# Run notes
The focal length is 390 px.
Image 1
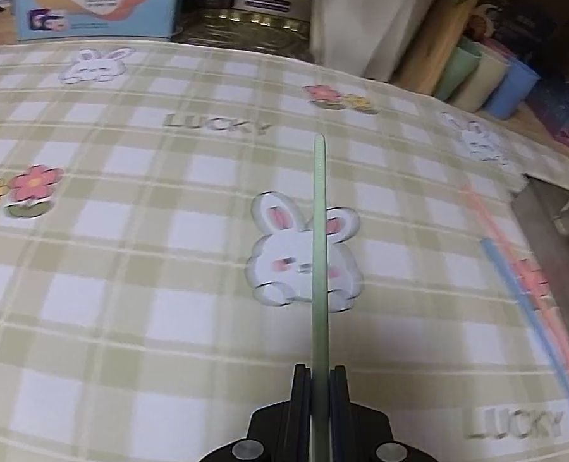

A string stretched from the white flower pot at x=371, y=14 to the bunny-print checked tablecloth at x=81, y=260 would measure 41.4 centimeters.
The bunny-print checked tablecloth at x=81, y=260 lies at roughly 21.4 centimeters from the camera.
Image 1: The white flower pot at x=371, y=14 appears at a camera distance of 41.6 centimeters.
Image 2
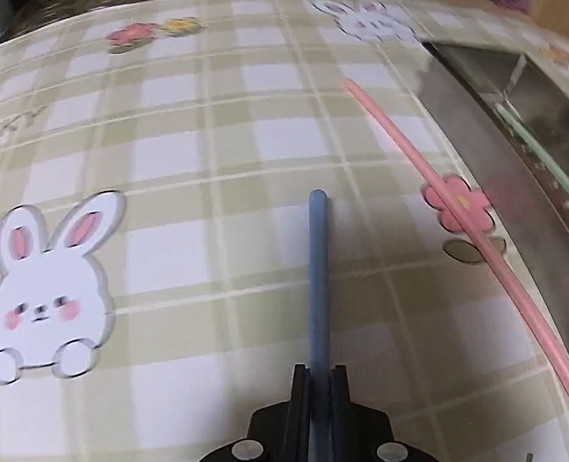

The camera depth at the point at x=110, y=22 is 29.6 centimeters.
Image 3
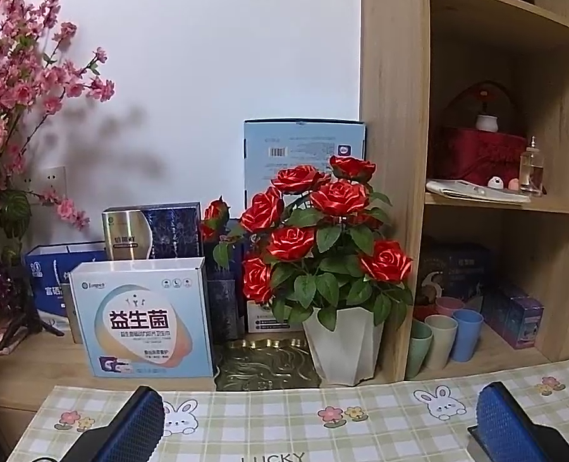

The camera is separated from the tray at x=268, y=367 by 78.0 centimeters.
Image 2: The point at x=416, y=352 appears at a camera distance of 14.0 centimeters.
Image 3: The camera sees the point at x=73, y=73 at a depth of 72.5 centimeters.
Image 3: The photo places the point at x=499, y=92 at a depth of 84.3 centimeters.
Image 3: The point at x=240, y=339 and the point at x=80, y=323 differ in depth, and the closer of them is the point at x=80, y=323.
